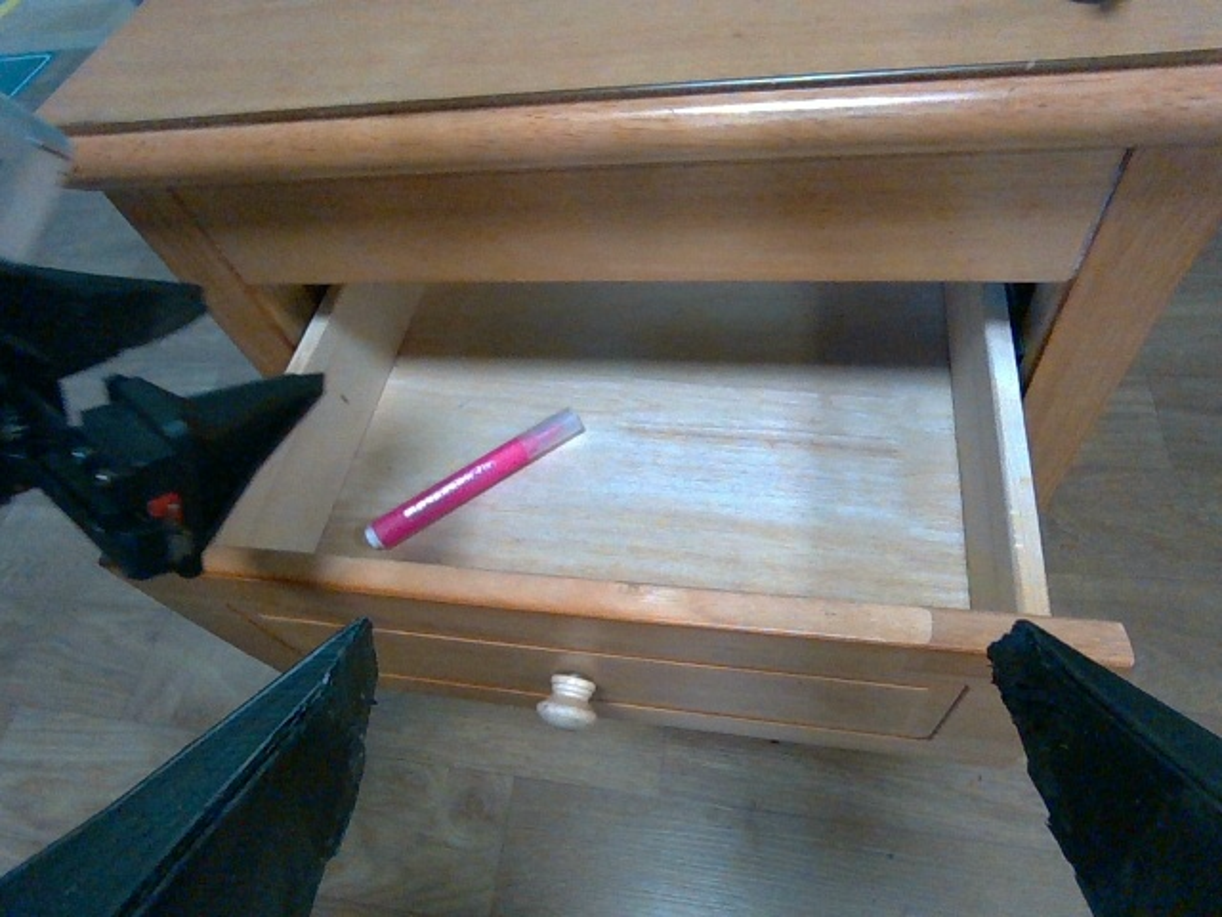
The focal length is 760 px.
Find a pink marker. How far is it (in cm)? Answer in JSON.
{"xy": [474, 480], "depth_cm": 41.0}
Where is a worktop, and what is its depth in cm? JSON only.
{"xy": [575, 46], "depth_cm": 27.1}
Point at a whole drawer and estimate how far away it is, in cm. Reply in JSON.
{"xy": [669, 608], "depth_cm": 24.8}
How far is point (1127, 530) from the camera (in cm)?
63.2
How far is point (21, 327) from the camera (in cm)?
20.6
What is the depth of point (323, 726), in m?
0.083
